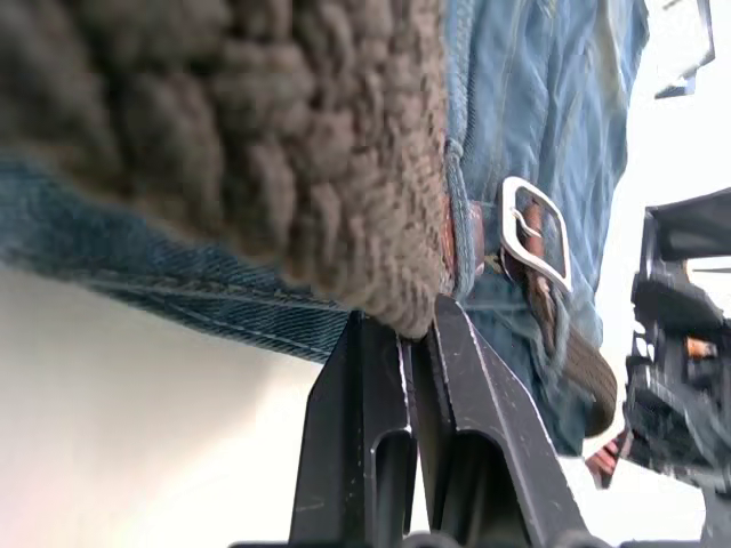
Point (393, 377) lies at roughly 2.6 inches from the camera.
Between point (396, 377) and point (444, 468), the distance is 0.5 inches.
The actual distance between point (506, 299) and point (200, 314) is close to 5.8 inches.
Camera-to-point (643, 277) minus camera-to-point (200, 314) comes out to 5.0 inches.
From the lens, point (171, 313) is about 3.4 inches away.
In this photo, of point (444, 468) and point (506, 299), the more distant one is point (506, 299).
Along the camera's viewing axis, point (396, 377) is 2.6 inches out.
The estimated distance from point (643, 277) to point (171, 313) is 8.4 inches.
